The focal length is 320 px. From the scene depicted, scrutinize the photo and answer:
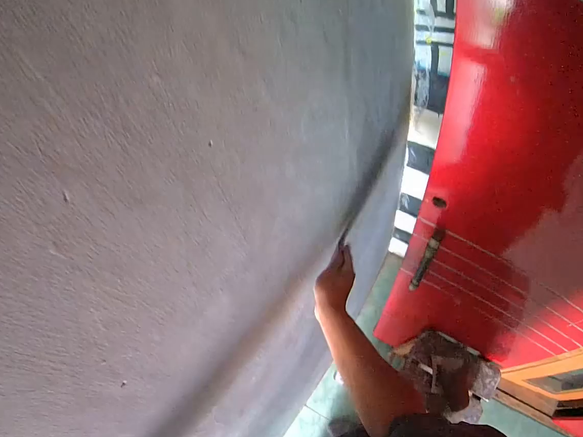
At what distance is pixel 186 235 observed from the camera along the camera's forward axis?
22.6cm

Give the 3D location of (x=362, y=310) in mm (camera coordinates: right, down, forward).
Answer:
(360, 446, 1487)

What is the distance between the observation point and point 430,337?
73.1 cm

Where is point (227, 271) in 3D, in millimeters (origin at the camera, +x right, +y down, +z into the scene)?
(-61, 51, 298)

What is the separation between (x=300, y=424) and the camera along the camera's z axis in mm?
1234

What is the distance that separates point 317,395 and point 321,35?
4.555 feet

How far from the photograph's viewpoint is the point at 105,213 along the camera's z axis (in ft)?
0.504

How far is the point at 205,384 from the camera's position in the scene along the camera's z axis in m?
0.350

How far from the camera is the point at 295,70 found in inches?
10.66

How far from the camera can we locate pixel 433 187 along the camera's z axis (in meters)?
0.375

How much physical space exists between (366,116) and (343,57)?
6.43 inches

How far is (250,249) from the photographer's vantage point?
321mm

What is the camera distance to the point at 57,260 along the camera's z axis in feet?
0.431

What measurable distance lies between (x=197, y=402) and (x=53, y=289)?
298 millimetres

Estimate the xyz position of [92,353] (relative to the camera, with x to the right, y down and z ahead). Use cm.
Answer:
(-13.6, 9.2, 17.1)
